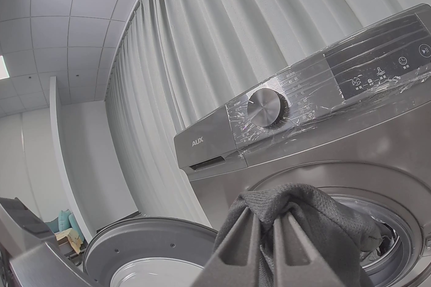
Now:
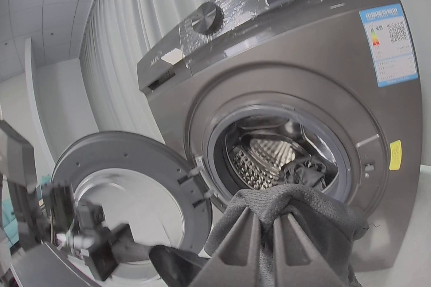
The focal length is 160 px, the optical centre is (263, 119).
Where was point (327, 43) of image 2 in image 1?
[405, 139]
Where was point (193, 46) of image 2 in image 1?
[250, 138]
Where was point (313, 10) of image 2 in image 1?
[392, 105]
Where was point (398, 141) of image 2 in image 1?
out of view
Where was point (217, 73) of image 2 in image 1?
[280, 167]
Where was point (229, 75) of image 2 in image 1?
[293, 170]
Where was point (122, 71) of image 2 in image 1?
[148, 121]
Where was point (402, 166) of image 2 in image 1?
out of view
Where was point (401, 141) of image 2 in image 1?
out of view
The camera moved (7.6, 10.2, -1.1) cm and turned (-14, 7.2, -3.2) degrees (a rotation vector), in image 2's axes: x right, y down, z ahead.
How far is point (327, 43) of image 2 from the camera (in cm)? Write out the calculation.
In image 1: (405, 139)
Lens distortion: too large to triangulate
Estimated depth: about 20.7 cm
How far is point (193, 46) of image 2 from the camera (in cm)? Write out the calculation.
In image 1: (250, 138)
Lens distortion: too large to triangulate
Estimated depth: about 27.4 cm
